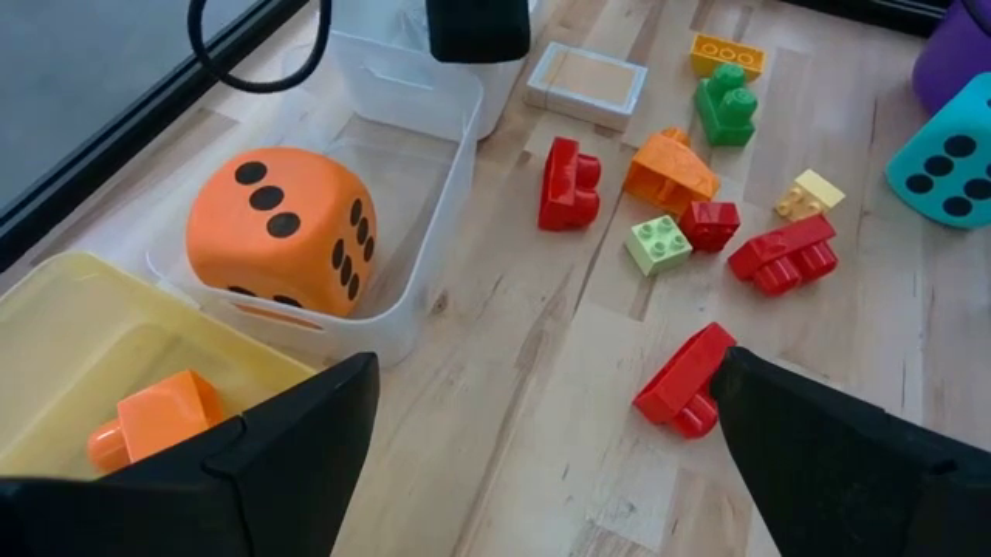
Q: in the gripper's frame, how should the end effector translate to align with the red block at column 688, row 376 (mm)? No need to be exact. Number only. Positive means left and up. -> -96, -90
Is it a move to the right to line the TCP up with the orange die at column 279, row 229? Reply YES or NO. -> NO
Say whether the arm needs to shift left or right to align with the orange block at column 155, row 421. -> left
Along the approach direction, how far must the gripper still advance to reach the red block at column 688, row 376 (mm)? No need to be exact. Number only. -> 151
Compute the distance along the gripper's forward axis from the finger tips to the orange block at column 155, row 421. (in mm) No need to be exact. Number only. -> 120
